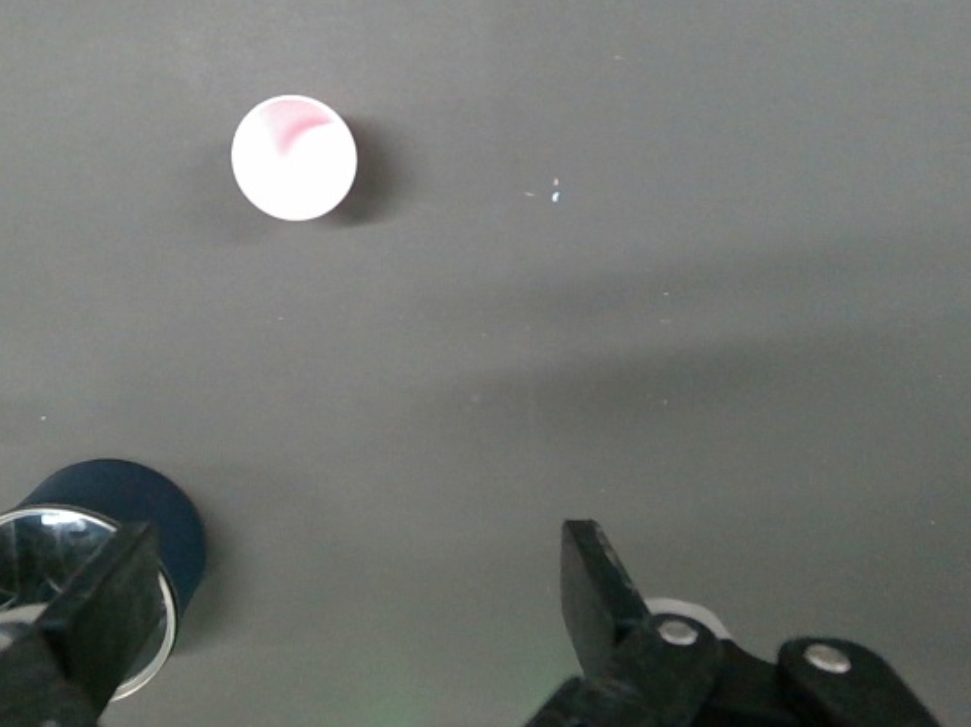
(1) Is the pink cup near (293, 160) on the left-hand side of the gripper? Write 1 for yes and 0 for no.
Solution: 1
(2) Suppose the gripper extends 30 centimetres forward. Do the fingertips end up short of the point level with the dark round container near (167, 516)? Write 1 for yes and 0 for no.
Solution: 1
(3) If the gripper moves 27 centimetres forward, will its fingertips overshoot the pink cup near (293, 160)? Write 1 for yes and 0 for no.
Solution: 0
(4) Which direction, right or left, takes the gripper closer to the dark round container near (167, 516)?
Solution: left
(5) which way does the dark round container near (167, 516) move in the image to get to the pink cup near (293, 160), up or down?
Solution: up
